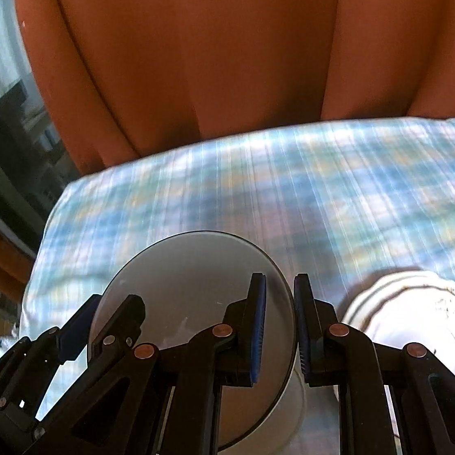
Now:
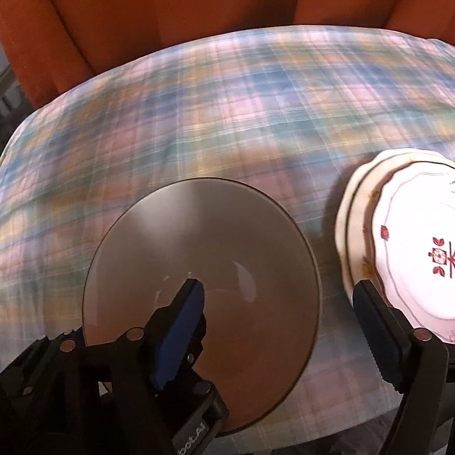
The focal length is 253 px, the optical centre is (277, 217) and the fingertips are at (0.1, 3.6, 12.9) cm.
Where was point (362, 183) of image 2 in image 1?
[358, 311]
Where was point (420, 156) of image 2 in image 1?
[414, 280]
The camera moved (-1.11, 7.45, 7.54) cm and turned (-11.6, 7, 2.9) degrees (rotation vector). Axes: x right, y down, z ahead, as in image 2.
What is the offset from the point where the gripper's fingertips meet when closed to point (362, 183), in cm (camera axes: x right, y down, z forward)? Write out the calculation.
In image 1: (358, 311)
Lens distortion: too large to triangulate
Estimated depth ≈ 20.5 cm
Right of the camera ≈ 7.3 cm
Down from the camera ≈ -2.9 cm
Offset = (right, down, depth) - fingertips = (7.3, -2.9, 20.5) - (0.1, 3.6, 12.9) = (7.2, -6.5, 7.6) cm
Between the fingers? no
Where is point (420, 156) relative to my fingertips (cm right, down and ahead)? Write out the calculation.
In image 1: (414, 280)
Lens distortion: too large to triangulate
Estimated depth ≈ 22.0 cm
Right of the camera ≈ 14.5 cm
Down from the camera ≈ -6.2 cm
Offset = (right, down, depth) - fingertips = (14.5, -6.2, 22.0) - (0.1, 3.6, 12.9) = (14.4, -9.8, 9.1) cm
Between the fingers? no
